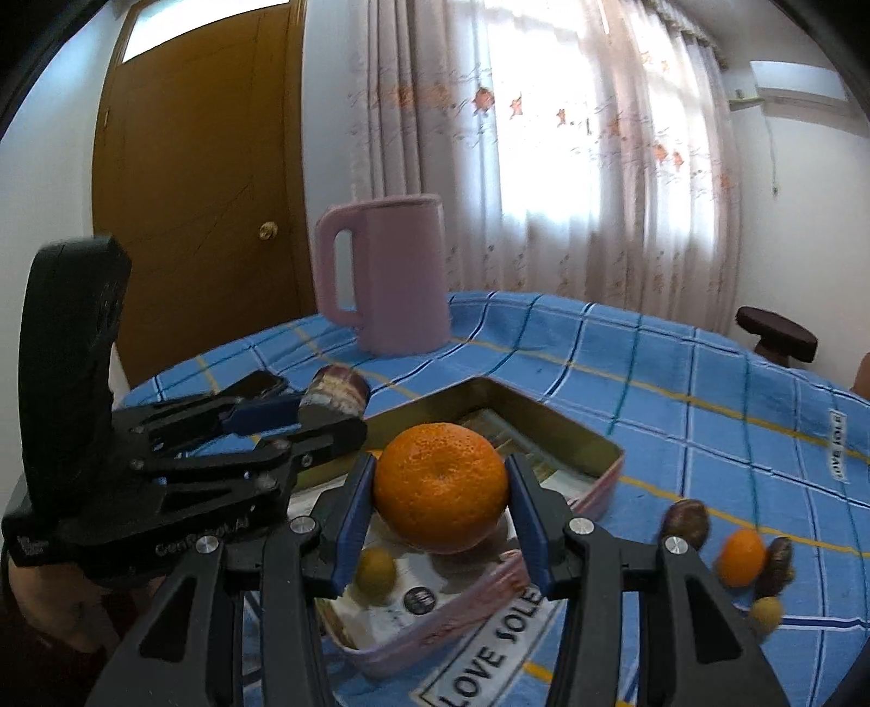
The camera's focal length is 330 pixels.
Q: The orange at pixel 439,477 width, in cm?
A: Best guess: 4.4 cm.
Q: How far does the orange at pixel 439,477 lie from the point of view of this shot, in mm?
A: I'd estimate 98 mm.
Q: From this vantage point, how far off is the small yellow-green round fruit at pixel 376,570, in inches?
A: 5.8 in.
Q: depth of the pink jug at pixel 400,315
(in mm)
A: Its depth is about 433 mm.
